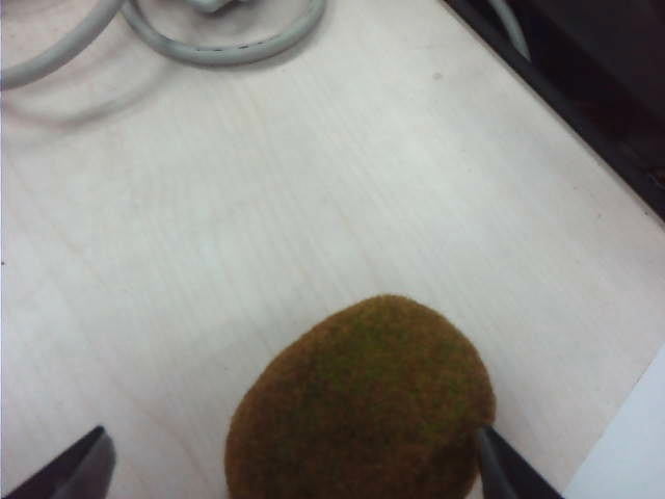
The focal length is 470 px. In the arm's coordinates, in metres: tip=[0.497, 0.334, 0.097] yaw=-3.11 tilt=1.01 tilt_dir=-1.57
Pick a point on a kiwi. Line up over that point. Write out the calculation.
Kiwi: pixel (368, 410)
Where the gripper would land: (295, 434)
Error right in the picture: about 0.015 m
Error up in the picture: about 0.005 m
Picture right, in the arm's axes = (cos(yaw), sin(yaw)) = (cos(-3.11), sin(-3.11)) = (-1.000, -0.032)
Picture up, in the arm's axes = (-sin(yaw), cos(yaw)) = (0.032, -1.000)
Move = error right * picture right + error up * picture up = 0.015 * (-1.000, -0.032) + 0.005 * (0.032, -1.000) = (-0.015, -0.005) m
Target = tip + move = (0.497, 0.334) + (-0.015, -0.005) = (0.482, 0.329) m
Distance to move = sqrt((-0.015)^2 + (-0.005)^2) = 0.016 m
Lined up to begin with (within 0.02 m)? 0.016 < 0.02, so yes
